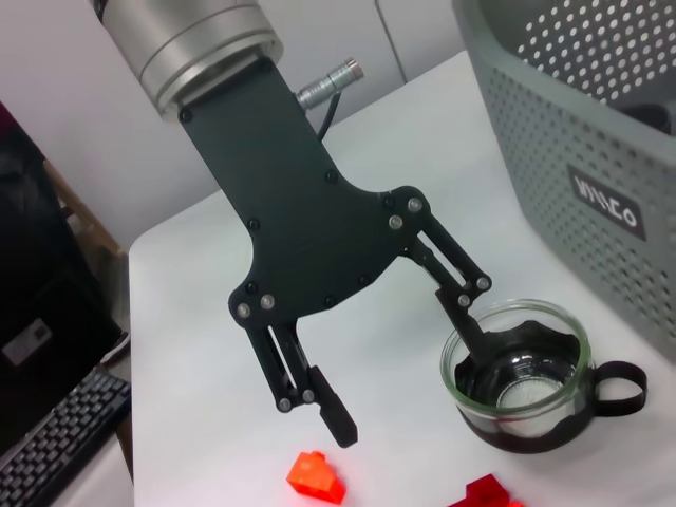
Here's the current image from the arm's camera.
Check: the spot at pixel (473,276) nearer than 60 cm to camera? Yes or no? yes
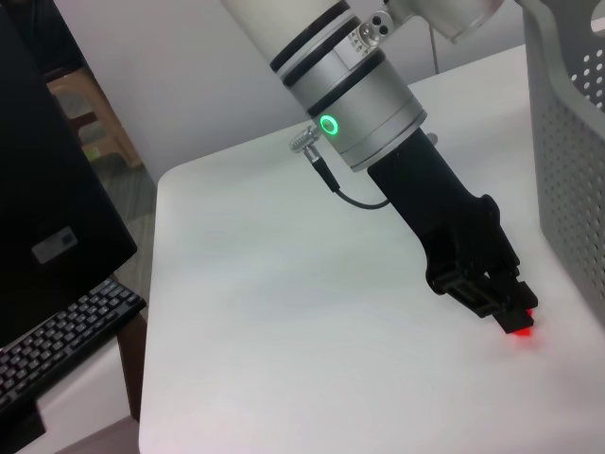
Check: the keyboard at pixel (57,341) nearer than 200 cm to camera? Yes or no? yes
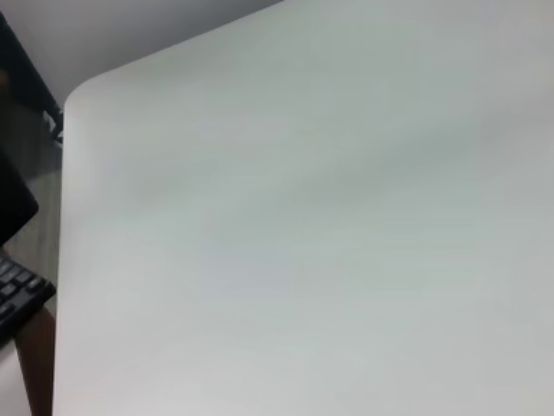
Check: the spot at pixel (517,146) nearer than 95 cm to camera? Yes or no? yes
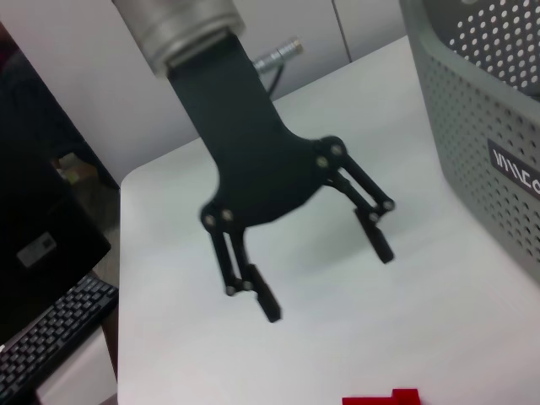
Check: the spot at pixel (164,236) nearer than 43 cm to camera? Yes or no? no
